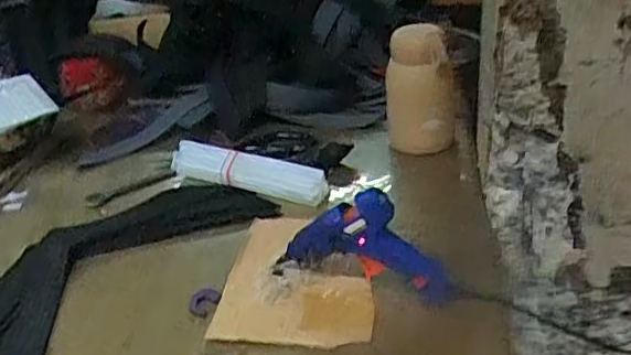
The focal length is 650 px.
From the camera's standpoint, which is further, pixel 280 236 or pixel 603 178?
pixel 280 236

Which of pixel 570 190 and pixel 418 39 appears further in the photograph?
pixel 418 39

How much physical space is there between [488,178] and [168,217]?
12.74 inches

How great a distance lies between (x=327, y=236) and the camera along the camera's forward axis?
1.691 ft

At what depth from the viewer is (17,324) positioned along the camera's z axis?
0.537 meters

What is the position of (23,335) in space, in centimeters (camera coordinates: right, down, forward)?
(-23.5, 12.7, 52.7)

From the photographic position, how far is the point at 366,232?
1.649 feet

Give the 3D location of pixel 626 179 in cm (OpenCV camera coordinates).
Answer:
(25.2, 0.1, 53.1)

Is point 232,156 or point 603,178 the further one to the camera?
point 232,156

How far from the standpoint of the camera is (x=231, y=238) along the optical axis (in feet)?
2.089

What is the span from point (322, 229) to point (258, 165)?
208 mm

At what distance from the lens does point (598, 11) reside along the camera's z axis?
46.0cm

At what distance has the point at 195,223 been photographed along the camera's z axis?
65.7cm

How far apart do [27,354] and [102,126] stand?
48.0cm

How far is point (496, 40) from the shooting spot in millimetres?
540

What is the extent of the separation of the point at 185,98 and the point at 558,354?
0.542m

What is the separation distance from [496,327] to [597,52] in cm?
21.6

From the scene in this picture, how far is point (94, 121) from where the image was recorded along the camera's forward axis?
94.0 cm

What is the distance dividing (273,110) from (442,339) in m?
0.456

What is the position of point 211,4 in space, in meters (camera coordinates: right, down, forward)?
(-0.192, -0.318, 1.203)

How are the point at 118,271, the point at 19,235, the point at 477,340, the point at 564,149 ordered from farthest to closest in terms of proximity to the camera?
1. the point at 19,235
2. the point at 118,271
3. the point at 564,149
4. the point at 477,340

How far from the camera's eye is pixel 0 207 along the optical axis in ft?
2.384

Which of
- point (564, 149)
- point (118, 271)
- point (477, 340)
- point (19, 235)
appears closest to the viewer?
point (477, 340)
